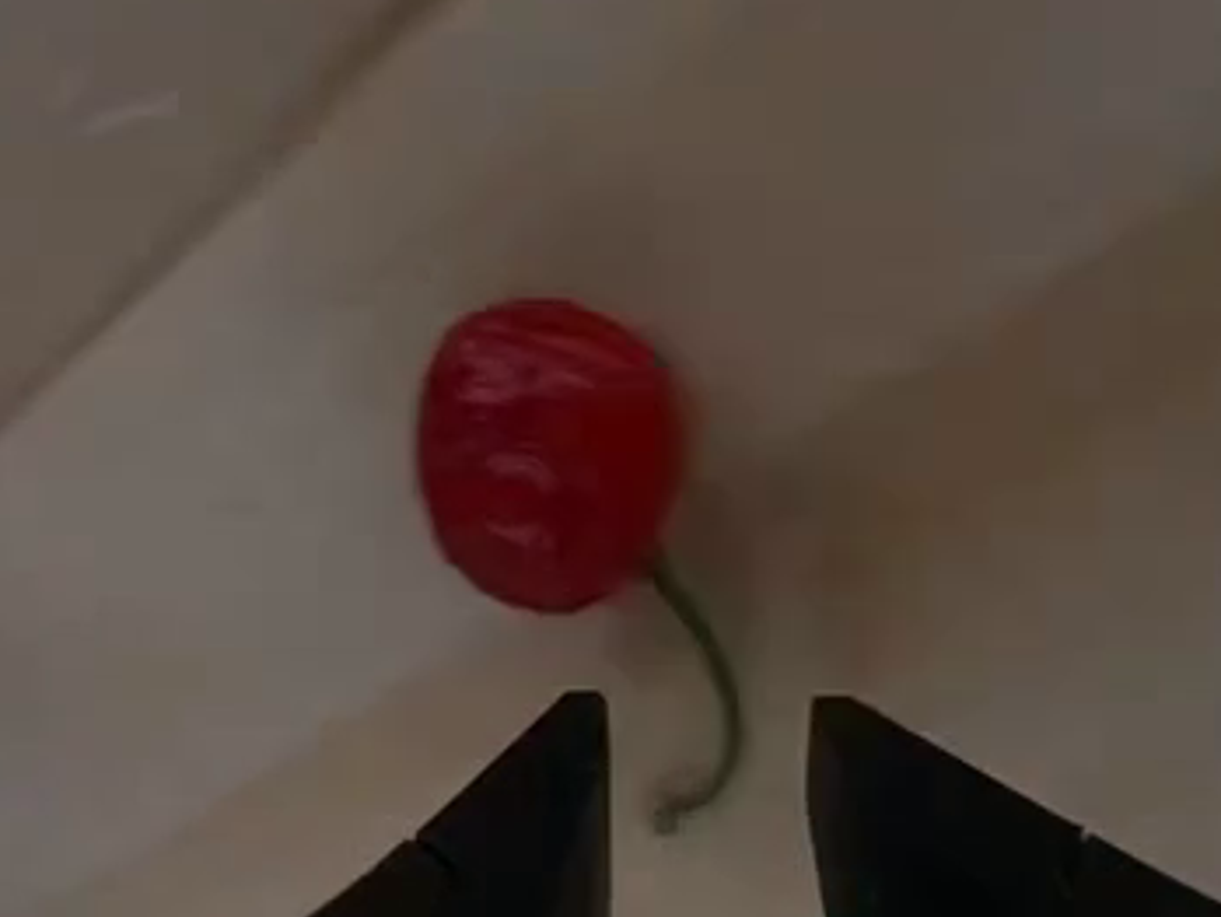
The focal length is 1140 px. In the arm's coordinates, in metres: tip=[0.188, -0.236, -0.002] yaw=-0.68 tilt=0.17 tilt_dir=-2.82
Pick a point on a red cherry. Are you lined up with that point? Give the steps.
Red cherry: pixel (547, 404)
Spot straight below the gripper: (712, 697)
Error right in the picture: about -0.014 m
Error up in the picture: about 0.036 m
Picture right, in the arm's axes = (cos(yaw), sin(yaw)) = (cos(-0.68), sin(-0.68)) = (0.778, -0.629)
Picture up, in the arm's axes = (-sin(yaw), cos(yaw)) = (0.629, 0.778)
Move = error right * picture right + error up * picture up = -0.014 * (0.778, -0.629) + 0.036 * (0.629, 0.778) = (0.012, 0.037) m
Target = tip + move = (0.188, -0.236) + (0.012, 0.037) = (0.200, -0.199) m
Distance to move = sqrt(0.012^2 + 0.037^2) = 0.039 m
Lined up (within 0.02 m)? 0.039 >= 0.02, so no
